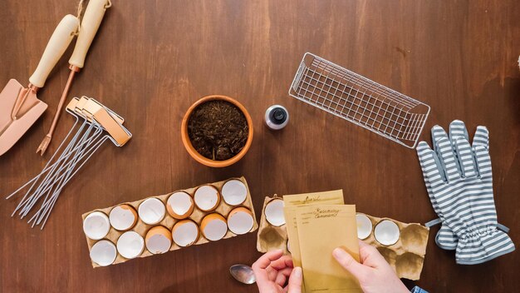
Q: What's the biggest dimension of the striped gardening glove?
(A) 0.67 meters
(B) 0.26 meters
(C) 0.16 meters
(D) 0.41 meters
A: B
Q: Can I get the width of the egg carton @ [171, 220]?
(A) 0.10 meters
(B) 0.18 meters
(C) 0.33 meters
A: A
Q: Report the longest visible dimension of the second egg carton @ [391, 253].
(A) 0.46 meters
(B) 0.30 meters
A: B
